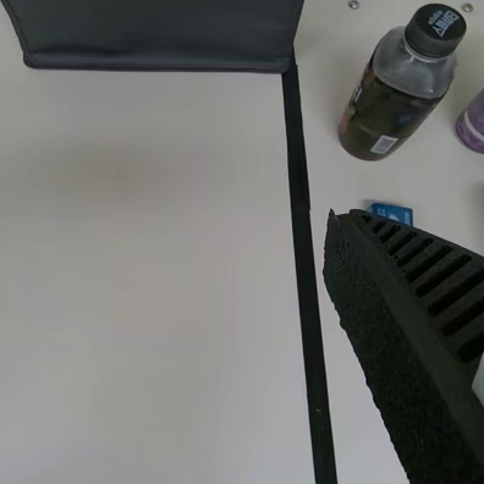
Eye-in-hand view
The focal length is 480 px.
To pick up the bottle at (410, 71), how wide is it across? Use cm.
6.6
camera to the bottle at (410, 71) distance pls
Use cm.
38.2
